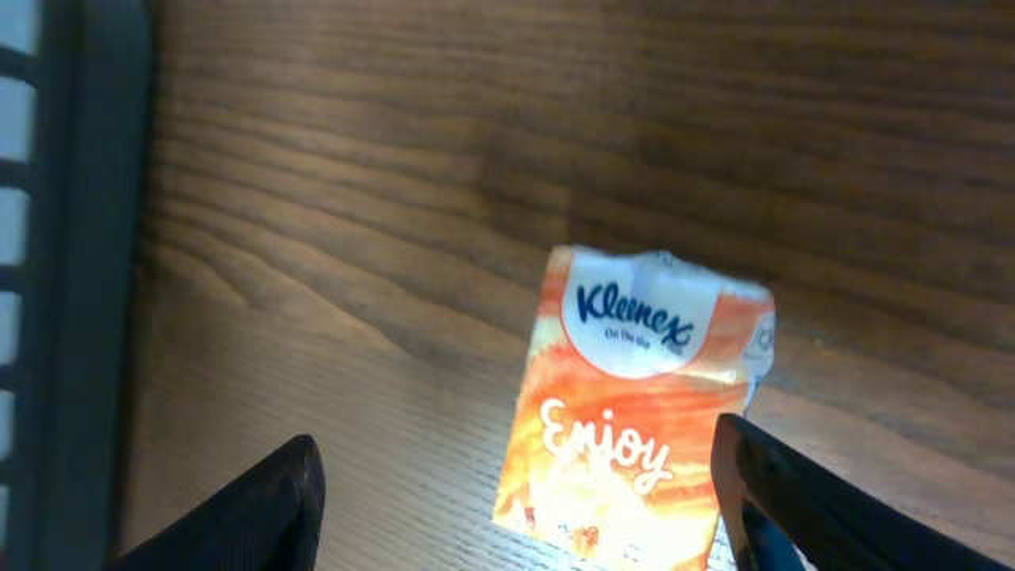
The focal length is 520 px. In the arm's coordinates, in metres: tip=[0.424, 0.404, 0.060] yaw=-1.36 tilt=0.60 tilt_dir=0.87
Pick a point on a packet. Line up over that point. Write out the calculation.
Packet: pixel (654, 332)
Going straight down, the gripper lands at: (547, 436)
Gap right in the image ≈ 0.024 m
Gap up in the image ≈ 0.025 m
Image right, in the arm's axes = (cos(yaw), sin(yaw)) = (cos(-1.36), sin(-1.36)) = (0.209, -0.978)
Image up, in the arm's axes = (-sin(yaw), cos(yaw)) = (0.978, 0.209)
Move = gap right × image right + gap up × image up = 0.024 × (0.209, -0.978) + 0.025 × (0.978, 0.209) = (0.029, -0.018) m
New position = tip + move = (0.424, 0.404) + (0.029, -0.018) = (0.453, 0.386) m
Distance to move = √(0.029² + (-0.018)²) = 0.034 m
Lined up before the move (within 0.02 m)? 0.034 ≥ 0.02, so no
